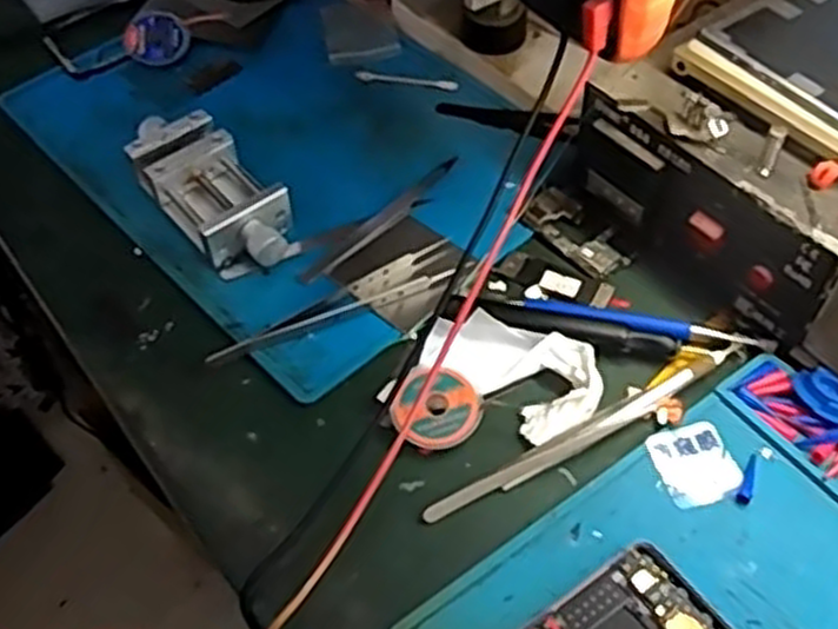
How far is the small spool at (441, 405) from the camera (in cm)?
45.0
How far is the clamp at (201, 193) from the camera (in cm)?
53.9
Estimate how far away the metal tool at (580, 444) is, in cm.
44.3
